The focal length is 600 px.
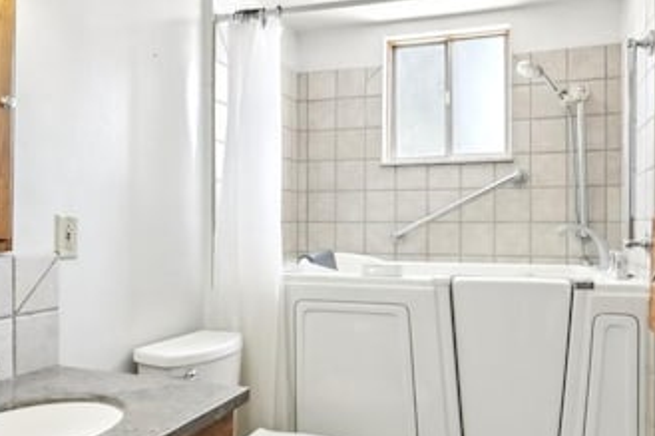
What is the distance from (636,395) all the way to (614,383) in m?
0.07

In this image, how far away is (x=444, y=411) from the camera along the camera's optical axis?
2075 mm

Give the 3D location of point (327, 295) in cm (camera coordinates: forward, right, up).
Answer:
(222, 0, -29)

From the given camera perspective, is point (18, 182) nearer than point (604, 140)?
Yes

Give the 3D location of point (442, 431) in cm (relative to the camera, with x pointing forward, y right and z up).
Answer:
(208, 40, -75)

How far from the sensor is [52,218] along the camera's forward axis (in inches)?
62.5

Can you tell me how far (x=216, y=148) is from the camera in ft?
7.74

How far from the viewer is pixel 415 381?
210 centimetres

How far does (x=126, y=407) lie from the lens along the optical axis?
1205 mm

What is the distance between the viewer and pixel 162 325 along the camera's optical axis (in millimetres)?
2017

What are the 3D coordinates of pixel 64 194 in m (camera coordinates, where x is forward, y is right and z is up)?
(1.62, -0.72, 0.06)

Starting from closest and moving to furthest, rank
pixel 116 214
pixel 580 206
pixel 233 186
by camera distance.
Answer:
pixel 116 214, pixel 233 186, pixel 580 206

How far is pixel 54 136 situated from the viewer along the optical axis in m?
1.60

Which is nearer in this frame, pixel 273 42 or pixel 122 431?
pixel 122 431

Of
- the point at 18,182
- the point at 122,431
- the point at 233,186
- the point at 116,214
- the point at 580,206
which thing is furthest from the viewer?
the point at 580,206

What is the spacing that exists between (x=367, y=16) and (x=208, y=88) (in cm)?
134

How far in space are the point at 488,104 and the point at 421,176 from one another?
1.76ft

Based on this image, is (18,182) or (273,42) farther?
(273,42)

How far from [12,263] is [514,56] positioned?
2.68 meters

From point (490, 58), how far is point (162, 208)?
2120 millimetres

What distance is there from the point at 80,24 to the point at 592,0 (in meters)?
2.51

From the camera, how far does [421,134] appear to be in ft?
11.3

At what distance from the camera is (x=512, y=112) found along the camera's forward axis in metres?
3.20
